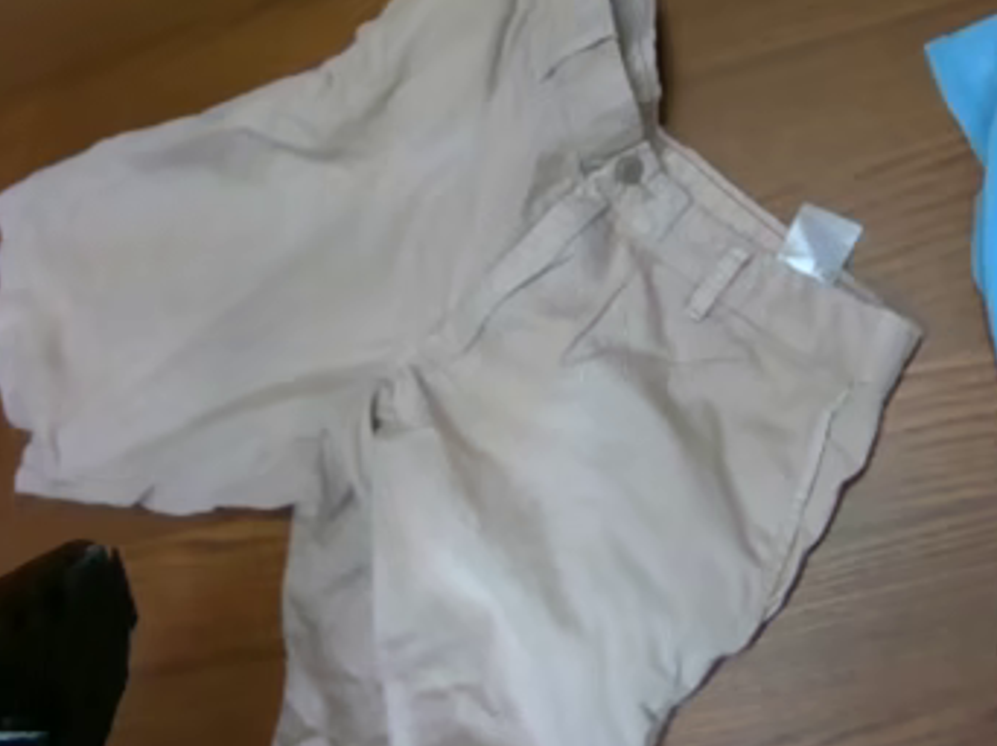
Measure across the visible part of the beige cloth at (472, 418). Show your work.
Physical span ~ 47.6 cm
Edges: (247, 97), (675, 705)
Apparent span = sqrt((675 - 247)**2 + (705 - 97)**2) = 744 px
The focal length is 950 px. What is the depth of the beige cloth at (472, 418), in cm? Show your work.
Distance from the camera = focal length * physical span / apparent span = 950 * 47.6 / 744 = 60.8 cm
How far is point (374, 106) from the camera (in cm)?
63.1
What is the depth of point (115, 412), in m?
0.638
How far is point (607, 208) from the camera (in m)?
0.565
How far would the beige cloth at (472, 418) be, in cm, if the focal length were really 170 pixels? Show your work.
Distance from the camera = focal length * physical span / apparent span = 170 * 47.6 / 744 = 10.9 cm
